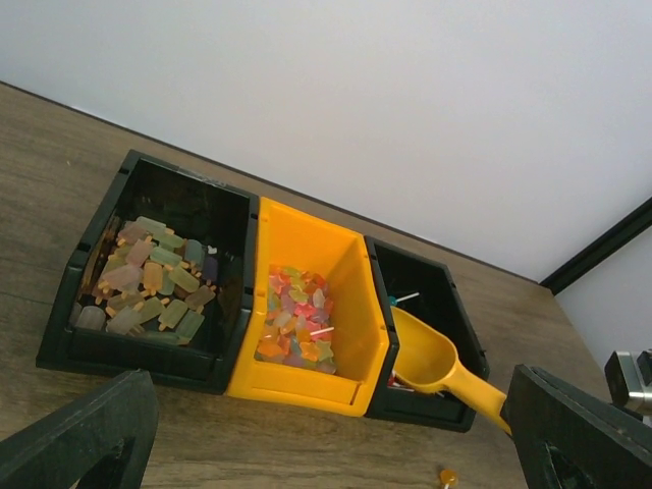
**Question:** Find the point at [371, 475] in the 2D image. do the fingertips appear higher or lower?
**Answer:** higher

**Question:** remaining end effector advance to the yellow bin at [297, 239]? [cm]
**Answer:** 30.7 cm

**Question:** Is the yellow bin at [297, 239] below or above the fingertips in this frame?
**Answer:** above

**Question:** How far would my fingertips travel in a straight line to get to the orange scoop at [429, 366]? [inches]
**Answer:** 11.9 in

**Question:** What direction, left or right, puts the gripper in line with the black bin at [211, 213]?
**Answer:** left

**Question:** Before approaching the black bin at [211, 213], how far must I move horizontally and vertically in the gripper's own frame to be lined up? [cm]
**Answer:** 11.5 cm left, 6.0 cm down

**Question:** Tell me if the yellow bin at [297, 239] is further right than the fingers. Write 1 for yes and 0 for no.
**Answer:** 0

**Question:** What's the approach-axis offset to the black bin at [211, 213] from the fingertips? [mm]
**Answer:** 290 mm

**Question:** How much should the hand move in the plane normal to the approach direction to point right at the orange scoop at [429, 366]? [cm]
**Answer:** 9.2 cm right, 18.6 cm down

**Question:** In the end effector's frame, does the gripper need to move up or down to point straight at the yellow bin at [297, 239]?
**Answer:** down

